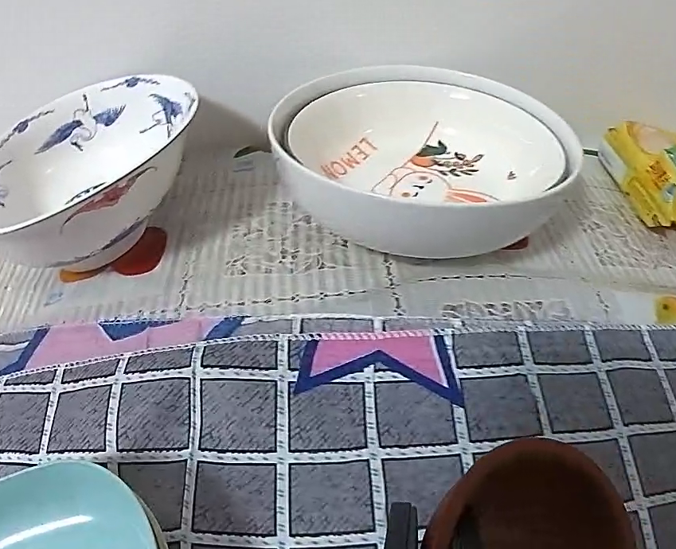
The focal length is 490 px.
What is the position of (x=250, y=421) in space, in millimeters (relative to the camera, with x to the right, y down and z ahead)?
(-42, 66, 219)

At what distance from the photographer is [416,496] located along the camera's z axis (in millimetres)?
194

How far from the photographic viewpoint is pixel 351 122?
361 mm

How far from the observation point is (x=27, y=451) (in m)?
0.203

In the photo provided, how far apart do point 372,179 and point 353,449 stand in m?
0.197

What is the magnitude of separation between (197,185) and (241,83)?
0.091 meters

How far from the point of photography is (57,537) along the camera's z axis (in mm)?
169

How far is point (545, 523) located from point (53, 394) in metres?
0.239

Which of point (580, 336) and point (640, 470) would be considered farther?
point (580, 336)

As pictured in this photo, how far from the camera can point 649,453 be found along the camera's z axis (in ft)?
0.656

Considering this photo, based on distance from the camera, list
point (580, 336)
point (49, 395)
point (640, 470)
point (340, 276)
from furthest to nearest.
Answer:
point (340, 276)
point (580, 336)
point (49, 395)
point (640, 470)

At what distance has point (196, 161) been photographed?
15.52 inches

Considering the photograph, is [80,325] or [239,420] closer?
[239,420]

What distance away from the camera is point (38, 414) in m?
0.217

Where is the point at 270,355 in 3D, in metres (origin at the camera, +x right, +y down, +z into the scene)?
(-0.033, 0.038, 0.236)

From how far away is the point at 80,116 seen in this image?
34.6 centimetres

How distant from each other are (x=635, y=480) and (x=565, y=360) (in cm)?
7.5

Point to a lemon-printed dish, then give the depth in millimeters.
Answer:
[428,152], 370 millimeters

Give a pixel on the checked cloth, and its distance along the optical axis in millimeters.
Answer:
(277, 430), 219 millimeters
